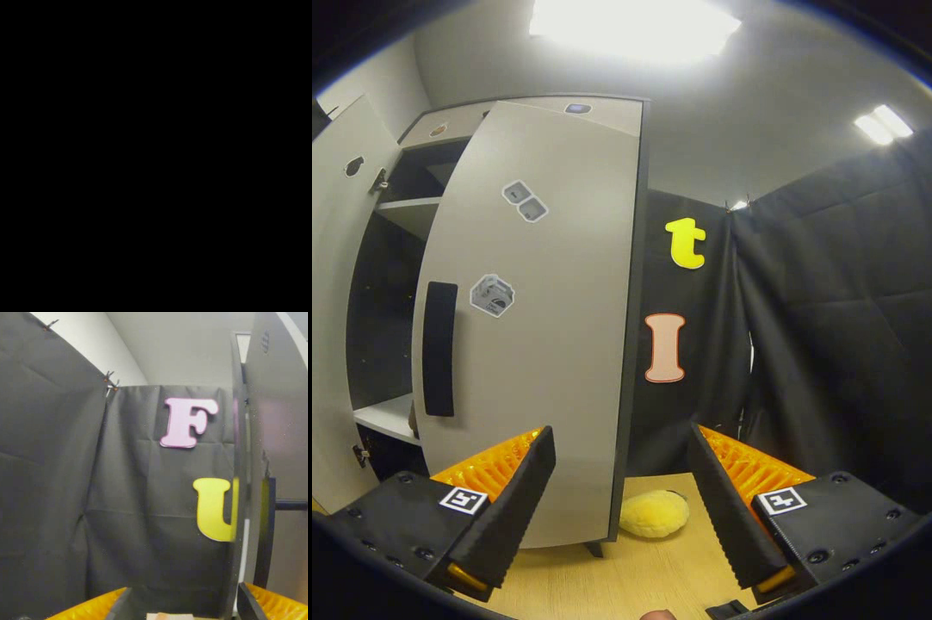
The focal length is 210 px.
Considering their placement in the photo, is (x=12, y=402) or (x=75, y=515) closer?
(x=12, y=402)

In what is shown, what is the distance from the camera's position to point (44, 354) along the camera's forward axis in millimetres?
728

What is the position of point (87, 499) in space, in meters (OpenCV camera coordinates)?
(-0.353, 0.193, 1.057)

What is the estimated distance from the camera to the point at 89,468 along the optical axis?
1075mm

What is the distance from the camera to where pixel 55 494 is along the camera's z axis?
0.84 m

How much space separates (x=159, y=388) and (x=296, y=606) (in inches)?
52.87

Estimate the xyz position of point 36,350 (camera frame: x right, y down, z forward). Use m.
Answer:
(-0.532, -0.586, 0.679)

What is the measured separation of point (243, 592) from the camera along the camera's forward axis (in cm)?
11.1

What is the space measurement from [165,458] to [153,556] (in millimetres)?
578

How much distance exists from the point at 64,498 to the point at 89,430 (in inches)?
17.24

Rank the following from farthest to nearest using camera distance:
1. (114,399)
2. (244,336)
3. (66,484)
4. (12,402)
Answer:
(114,399) → (66,484) → (12,402) → (244,336)

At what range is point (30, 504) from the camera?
0.71 meters

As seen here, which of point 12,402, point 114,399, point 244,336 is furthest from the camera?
point 114,399

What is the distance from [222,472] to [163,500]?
1.120 feet

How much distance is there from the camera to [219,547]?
2.951 ft

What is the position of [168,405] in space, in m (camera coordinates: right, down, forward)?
(0.081, -0.410, 1.190)

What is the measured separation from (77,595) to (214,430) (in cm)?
122.9

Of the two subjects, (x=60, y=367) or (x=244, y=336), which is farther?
(x=60, y=367)

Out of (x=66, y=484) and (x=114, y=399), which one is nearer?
(x=66, y=484)

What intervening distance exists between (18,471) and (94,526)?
1.707 feet

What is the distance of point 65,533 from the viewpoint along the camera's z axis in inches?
33.54

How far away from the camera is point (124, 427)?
1.18m

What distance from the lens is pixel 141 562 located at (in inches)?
36.84
